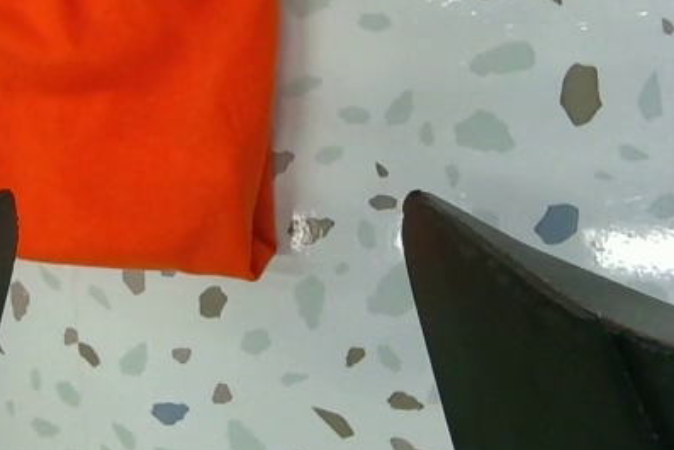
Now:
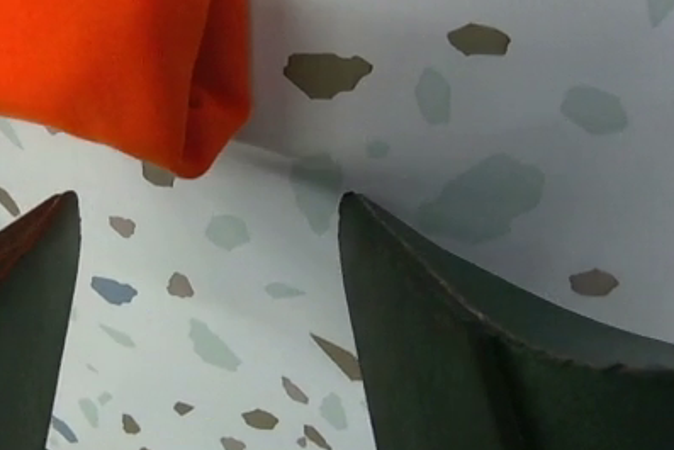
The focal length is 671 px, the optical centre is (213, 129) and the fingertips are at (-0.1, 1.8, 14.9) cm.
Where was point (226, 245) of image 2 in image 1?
[255, 352]
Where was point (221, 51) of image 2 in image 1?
[260, 217]
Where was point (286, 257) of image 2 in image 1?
[295, 351]
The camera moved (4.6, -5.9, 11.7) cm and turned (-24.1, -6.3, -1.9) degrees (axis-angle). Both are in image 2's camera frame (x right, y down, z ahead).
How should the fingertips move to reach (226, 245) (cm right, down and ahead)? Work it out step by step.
Same point in image 1: (255, 352)
Lens distortion: small
With the camera's turn undone = (255, 352) rotated by (24.1, 6.3, 1.9) degrees = (325, 65)
Shift in y = 65 - 245 = -180 px
Pixels from centre = 65 - 129 = -64 px
Depth = (focal length * move down - pixels from centre * move ahead) / shift = (671 * (-5.9) - (-64) * 11.7) / (-180) = (-3958.9 - (-748.8)) / (-180) = -3210.1 / (-180) = 17.8 cm
Right of the camera = (x - centre x) * depth / focal length = (226 - 213) * 17.8 / 671 = 0.3 cm
Down from the camera = (y - centre y) * depth / focal length = (245 - 129) * 17.8 / 671 = 3.1 cm
Offset = (right, down, depth) - fingertips = (0.3, 3.1, 17.8) - (-0.1, 1.8, 14.9) = (0.4, 1.3, 2.9) cm
Would the fingertips close on that exact spot? no
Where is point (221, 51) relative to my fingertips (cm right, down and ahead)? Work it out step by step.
Same point in image 1: (260, 217)
Lens distortion: small
With the camera's turn undone = (260, 217) rotated by (24.1, 6.3, 1.9) degrees = (341, -70)
Shift in y = -70 - 51 = -121 px
Pixels from centre = -70 - 129 = -199 px
Depth = (focal length * move down - pixels from centre * move ahead) / shift = (671 * (-5.9) - (-199) * 11.7) / (-121) = (-3958.9 - (-2328.3)) / (-121) = -1630.6 / (-121) = 13.5 cm
Right of the camera = (x - centre x) * depth / focal length = (221 - 213) * 13.5 / 671 = 0.2 cm
Down from the camera = (y - centre y) * depth / focal length = (51 - 129) * 13.5 / 671 = -1.6 cm
Offset = (right, down, depth) - fingertips = (0.2, -1.6, 13.5) - (-0.1, 1.8, 14.9) = (0.3, -3.4, -1.4) cm
Would the fingertips close on that exact spot? no
